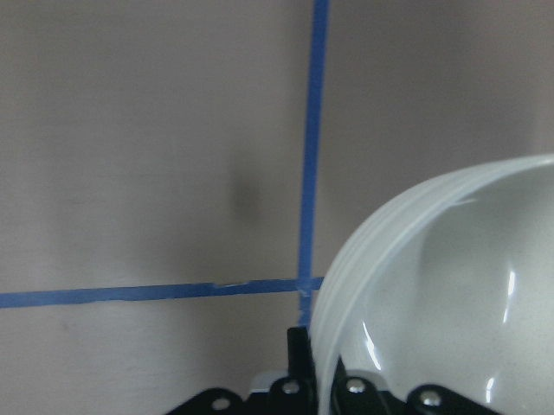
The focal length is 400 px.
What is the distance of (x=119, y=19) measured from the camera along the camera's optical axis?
0.777 ft

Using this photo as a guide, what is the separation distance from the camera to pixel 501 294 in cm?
18.5

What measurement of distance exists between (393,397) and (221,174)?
0.598ft

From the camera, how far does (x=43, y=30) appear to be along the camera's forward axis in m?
0.232

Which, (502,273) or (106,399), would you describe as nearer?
(502,273)

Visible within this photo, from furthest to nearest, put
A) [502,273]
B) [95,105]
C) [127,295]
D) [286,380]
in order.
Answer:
1. [127,295]
2. [95,105]
3. [502,273]
4. [286,380]

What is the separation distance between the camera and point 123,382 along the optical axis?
0.283 m

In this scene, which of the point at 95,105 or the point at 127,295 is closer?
the point at 95,105

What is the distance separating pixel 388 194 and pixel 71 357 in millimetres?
247

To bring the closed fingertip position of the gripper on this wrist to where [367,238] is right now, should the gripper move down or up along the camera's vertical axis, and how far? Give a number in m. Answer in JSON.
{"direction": "up", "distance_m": 0.047}

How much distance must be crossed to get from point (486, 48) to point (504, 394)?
220 mm

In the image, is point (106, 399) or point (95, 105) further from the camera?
point (106, 399)

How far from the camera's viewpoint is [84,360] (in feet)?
0.903

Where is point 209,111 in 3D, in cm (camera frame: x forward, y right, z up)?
(25.6, -4.5, 6.2)

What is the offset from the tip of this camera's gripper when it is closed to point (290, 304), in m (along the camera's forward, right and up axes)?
(0.131, -0.004, -0.012)

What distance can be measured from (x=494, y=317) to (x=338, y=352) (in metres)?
0.097

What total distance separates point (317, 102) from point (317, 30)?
4.4 centimetres

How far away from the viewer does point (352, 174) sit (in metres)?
0.279

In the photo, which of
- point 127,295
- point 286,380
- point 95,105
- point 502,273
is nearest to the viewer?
point 286,380

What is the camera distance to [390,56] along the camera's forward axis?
26.7cm

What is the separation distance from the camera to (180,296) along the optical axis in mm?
277

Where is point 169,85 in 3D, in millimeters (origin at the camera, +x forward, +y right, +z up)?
(248, -68, 77)

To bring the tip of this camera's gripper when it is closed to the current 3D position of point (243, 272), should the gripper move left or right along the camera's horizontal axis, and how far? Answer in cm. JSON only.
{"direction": "left", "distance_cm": 3.7}

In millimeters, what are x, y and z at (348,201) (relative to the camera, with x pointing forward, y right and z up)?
(282, 49, 6)

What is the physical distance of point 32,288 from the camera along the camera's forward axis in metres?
0.259

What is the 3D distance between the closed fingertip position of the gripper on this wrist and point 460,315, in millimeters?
78

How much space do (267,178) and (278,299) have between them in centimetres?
8.8
